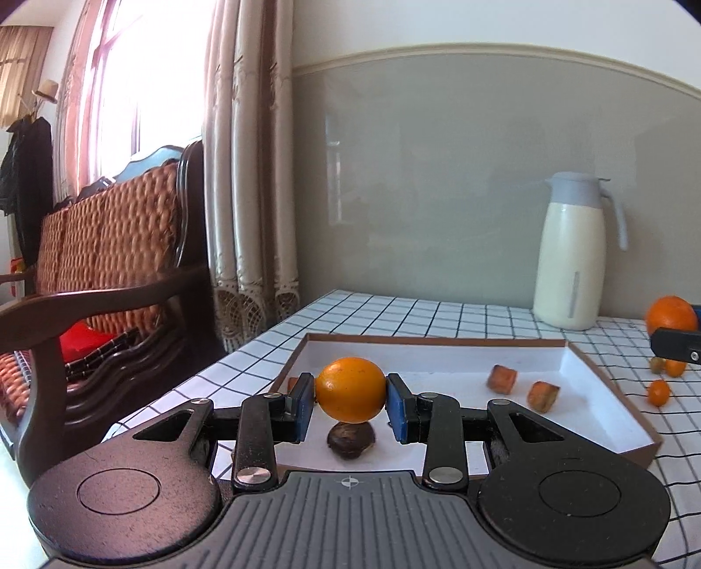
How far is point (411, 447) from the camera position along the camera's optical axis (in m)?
0.260

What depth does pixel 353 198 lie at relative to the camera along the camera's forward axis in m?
0.707

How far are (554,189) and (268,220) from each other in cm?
58.5

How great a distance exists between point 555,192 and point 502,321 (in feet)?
0.831

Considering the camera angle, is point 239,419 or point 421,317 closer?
point 239,419

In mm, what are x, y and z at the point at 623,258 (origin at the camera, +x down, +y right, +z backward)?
(-92, 574, -503)

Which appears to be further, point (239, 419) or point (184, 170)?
point (184, 170)

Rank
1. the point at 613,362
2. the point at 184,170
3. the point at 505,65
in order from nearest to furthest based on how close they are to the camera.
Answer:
the point at 613,362, the point at 505,65, the point at 184,170

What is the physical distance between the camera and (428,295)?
695 mm

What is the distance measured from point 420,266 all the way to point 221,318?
469mm

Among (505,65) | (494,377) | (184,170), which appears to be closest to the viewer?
(494,377)

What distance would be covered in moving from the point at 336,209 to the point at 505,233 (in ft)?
1.236

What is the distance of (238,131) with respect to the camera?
59.6cm

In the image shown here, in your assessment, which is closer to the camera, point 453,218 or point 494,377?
point 494,377

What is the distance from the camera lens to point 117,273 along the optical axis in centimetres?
81.5

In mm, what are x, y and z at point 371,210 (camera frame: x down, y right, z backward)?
(-200, 47, -698)

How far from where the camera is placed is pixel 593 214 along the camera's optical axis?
42.9 centimetres

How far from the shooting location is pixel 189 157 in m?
0.686

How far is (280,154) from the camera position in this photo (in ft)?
2.132

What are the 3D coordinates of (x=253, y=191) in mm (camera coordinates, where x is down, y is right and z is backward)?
(-234, -204, -648)

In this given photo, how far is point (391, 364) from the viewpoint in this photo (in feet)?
1.260

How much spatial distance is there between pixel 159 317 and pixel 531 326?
82.2 centimetres

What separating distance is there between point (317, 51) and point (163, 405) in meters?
0.823
